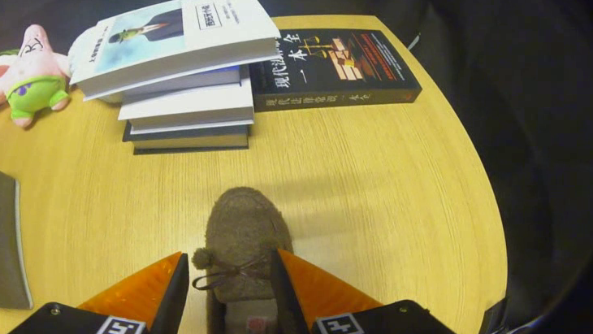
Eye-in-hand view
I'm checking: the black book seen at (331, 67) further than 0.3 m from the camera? Yep
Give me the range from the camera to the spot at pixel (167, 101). 0.280 m
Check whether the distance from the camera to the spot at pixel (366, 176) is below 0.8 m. Yep
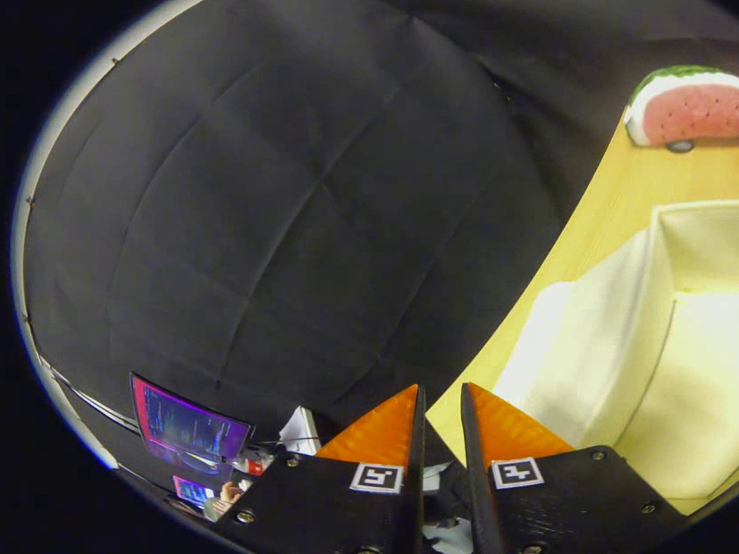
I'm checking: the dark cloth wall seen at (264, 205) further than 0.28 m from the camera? Yep
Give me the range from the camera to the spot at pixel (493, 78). 0.576 m
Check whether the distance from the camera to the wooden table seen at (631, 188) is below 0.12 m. Nope
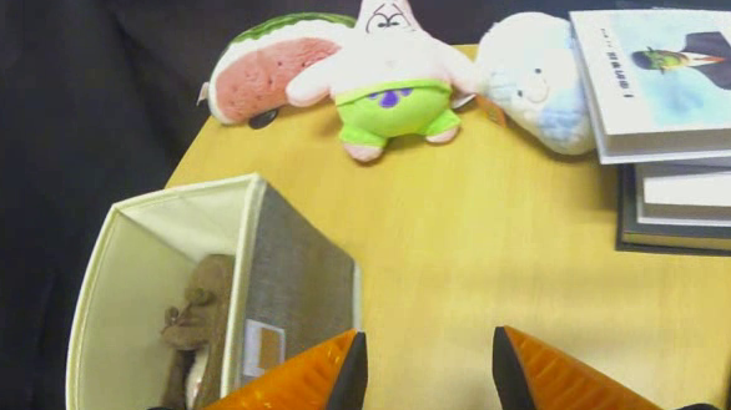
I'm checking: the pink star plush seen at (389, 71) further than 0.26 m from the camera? Yep
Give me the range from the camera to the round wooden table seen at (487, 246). 0.364 m
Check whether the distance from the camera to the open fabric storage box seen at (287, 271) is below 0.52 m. Yep
